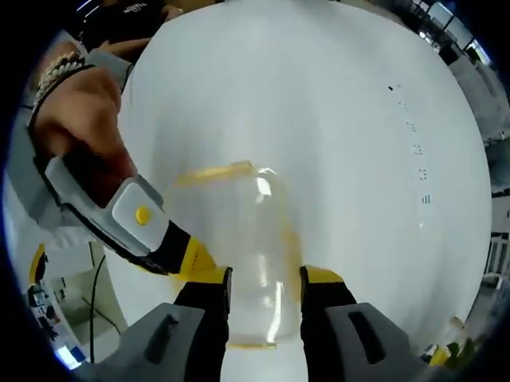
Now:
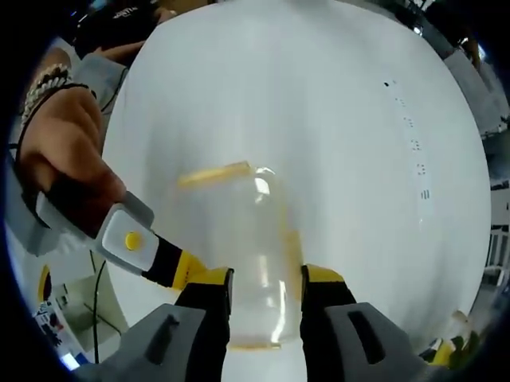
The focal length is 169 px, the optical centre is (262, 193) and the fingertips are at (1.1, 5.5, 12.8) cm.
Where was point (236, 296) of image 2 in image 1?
[235, 295]
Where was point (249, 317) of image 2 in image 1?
[248, 316]
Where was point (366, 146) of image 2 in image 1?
[369, 150]
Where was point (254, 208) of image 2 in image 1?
[255, 209]
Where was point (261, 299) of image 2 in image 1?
[258, 298]
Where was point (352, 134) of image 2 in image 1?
[356, 138]
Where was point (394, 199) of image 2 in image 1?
[395, 203]
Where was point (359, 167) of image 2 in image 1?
[362, 170]
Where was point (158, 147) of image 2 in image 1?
[163, 144]
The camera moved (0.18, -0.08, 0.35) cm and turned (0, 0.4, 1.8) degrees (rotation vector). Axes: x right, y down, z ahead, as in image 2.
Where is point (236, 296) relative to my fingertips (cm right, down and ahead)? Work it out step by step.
Match in image 1: (235, 295)
Lens distortion: too large to triangulate
Depth: about 18.7 cm
Right of the camera: about -3.3 cm
Down from the camera: about 13.2 cm
From the fingertips = (right, down, depth) - fingertips = (-3.3, 13.2, 18.7) - (1.1, 5.5, 12.8) = (-4.4, 7.7, 5.9) cm
Would closing now pinch that exact spot? no
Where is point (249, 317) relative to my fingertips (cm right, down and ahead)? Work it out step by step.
Match in image 1: (248, 316)
Lens distortion: too large to triangulate
Depth: about 18.4 cm
Right of the camera: about -1.8 cm
Down from the camera: about 16.8 cm
From the fingertips = (right, down, depth) - fingertips = (-1.8, 16.8, 18.4) - (1.1, 5.5, 12.8) = (-2.9, 11.3, 5.6) cm
Would closing now pinch that exact spot? no
